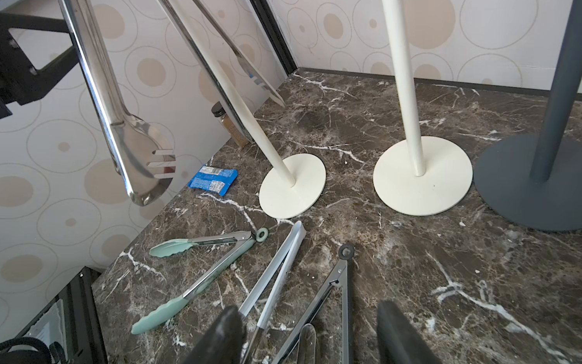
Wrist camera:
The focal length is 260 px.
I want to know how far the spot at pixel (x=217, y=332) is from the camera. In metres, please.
0.081 m, roughly.

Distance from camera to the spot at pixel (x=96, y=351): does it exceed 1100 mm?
No

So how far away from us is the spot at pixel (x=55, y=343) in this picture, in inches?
18.9 in from the camera.

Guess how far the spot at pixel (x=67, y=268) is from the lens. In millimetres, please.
Estimated at 637 mm.

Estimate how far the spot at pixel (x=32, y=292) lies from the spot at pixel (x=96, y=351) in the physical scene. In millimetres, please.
Estimated: 256 mm.

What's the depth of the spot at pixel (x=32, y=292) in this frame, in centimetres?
It's roughly 61.1 cm from the lens.

